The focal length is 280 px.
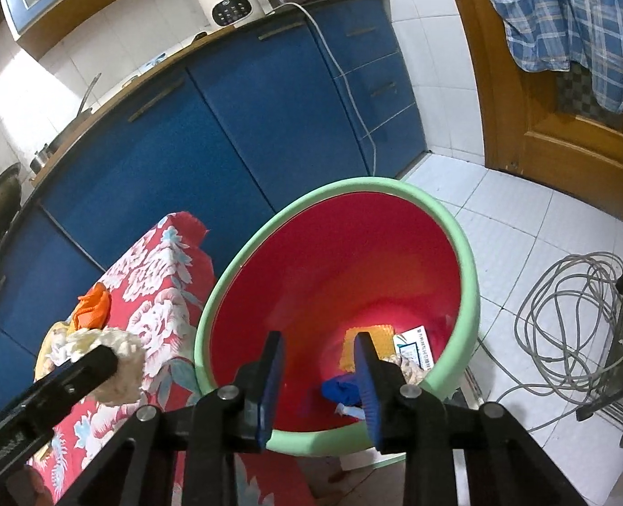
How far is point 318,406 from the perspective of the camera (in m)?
0.33

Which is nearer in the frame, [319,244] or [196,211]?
[319,244]

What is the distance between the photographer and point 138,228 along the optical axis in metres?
0.59

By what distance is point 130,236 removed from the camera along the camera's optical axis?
581mm

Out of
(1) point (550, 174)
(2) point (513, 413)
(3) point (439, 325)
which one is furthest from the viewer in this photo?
(1) point (550, 174)

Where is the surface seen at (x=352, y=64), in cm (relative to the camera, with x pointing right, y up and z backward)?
(13.0, 62.5, -75.8)

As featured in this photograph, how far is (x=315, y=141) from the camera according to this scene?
2.633 feet

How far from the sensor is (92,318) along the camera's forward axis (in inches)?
11.17

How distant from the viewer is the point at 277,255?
31.8 cm

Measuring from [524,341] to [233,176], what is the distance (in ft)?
2.83

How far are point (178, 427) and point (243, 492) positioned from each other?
0.419ft

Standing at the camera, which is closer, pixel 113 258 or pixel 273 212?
pixel 113 258

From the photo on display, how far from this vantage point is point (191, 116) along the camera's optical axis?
0.57 meters

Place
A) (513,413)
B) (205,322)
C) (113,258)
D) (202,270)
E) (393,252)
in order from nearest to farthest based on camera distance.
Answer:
(205,322)
(393,252)
(202,270)
(513,413)
(113,258)

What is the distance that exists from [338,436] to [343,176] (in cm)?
87.6

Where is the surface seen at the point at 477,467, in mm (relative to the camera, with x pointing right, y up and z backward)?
(45, -58, -49)

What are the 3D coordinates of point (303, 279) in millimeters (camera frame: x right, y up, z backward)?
(-10, -32, -345)

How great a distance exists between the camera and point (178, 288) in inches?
11.34

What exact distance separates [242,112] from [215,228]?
1.049 feet

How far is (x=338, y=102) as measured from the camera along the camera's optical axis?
31.09 inches

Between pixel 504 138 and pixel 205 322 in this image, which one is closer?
pixel 205 322

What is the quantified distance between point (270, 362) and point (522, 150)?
1096 millimetres

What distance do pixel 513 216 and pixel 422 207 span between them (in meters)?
0.81
